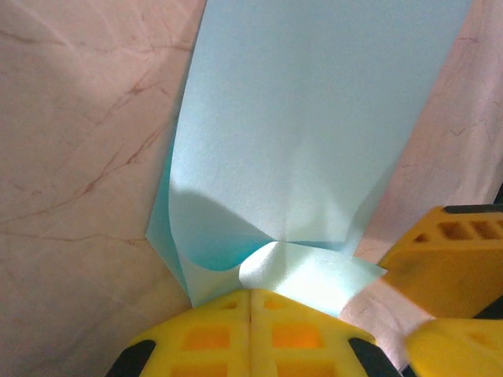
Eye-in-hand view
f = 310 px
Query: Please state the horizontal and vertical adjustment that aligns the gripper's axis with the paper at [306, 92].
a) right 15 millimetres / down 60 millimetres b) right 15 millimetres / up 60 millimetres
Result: b
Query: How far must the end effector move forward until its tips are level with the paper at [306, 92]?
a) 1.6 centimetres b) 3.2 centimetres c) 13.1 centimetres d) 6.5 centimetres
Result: a
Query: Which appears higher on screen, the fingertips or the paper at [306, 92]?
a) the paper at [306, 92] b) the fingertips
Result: a
